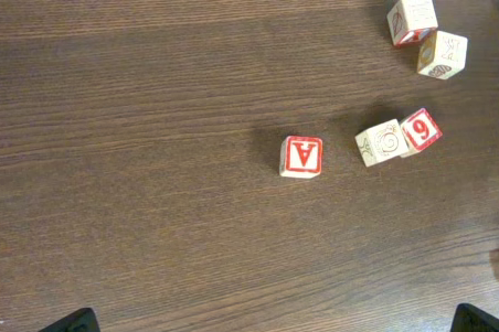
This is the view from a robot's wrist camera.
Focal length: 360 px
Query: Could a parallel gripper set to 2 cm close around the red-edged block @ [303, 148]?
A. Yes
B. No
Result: B
